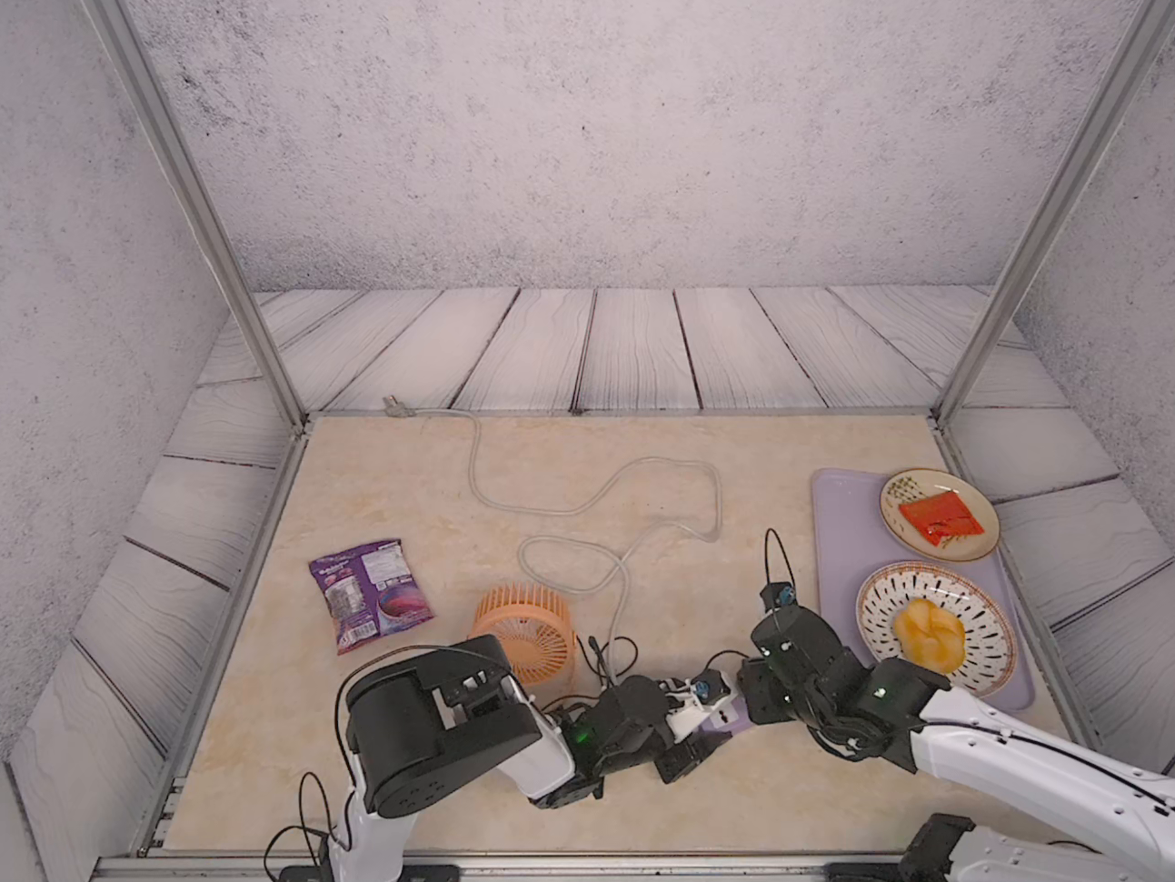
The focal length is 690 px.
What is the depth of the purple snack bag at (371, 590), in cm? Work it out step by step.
Opposite edges: (326, 606), (416, 573)
Physical span: about 13.0 cm
Apparent span = sqrt((416 - 326)^2 + (606 - 573)^2) = 96 px
Distance = focal length * physical span / apparent span = 690 * 13.0 / 96 = 93.4 cm
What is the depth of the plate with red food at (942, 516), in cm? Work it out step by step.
Opposite edges: (883, 516), (1000, 516)
Physical span: about 17.3 cm
Apparent span = 1000 - 883 = 117 px
Distance = focal length * physical span / apparent span = 690 * 17.3 / 117 = 102.0 cm
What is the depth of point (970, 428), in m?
1.22
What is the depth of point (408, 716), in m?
0.50
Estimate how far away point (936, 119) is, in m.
0.89
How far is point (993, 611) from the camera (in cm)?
93.9
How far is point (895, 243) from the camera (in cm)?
102.2
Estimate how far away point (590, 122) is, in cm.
89.2
